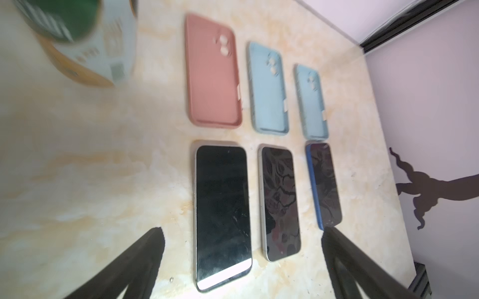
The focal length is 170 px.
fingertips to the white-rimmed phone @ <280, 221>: 16.7 centimetres
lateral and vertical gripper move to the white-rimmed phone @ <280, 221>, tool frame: right: 5.6 centimetres, then down: 11.6 centimetres
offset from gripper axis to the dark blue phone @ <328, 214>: right: 16.1 centimetres, then down: 16.1 centimetres
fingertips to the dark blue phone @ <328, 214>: 27.7 centimetres
